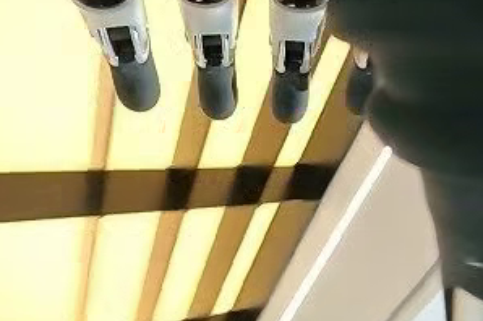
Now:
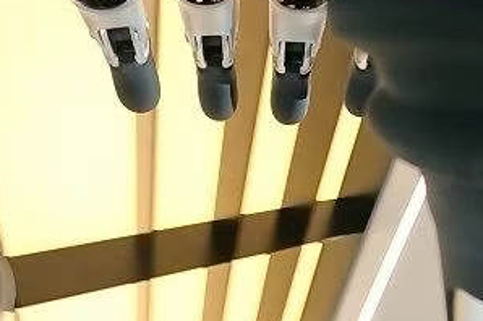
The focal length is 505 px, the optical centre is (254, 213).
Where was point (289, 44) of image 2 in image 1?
on the gripper
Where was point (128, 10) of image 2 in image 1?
on the gripper
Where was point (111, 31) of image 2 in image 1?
on the gripper
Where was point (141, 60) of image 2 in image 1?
on the gripper
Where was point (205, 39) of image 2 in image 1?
on the gripper
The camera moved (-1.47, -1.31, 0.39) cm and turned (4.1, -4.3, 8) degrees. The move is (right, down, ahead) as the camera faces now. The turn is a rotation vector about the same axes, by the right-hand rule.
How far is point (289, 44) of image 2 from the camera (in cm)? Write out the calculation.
Same point in image 1: it moves with the camera, so can't triangulate
Estimated depth: about 15.6 cm
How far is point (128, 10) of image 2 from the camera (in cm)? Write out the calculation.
Same point in image 1: it moves with the camera, so can't triangulate
Estimated depth: about 13.0 cm
